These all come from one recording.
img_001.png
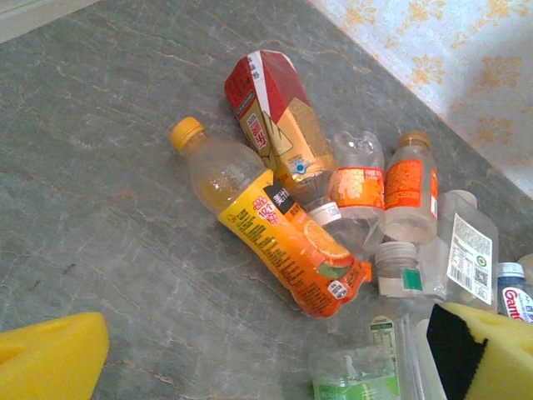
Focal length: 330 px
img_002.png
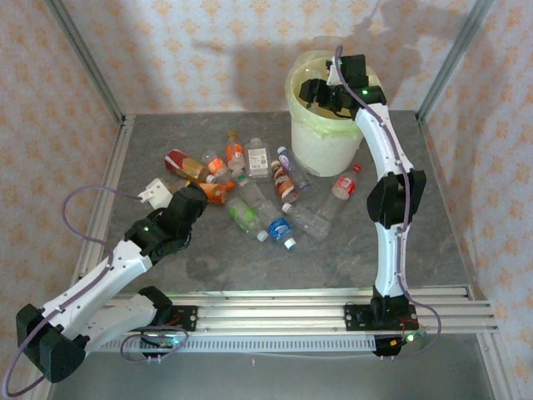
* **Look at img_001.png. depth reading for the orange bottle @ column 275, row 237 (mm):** 261
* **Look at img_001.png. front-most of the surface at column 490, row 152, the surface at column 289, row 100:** surface at column 289, row 100
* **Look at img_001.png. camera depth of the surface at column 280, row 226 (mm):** 261
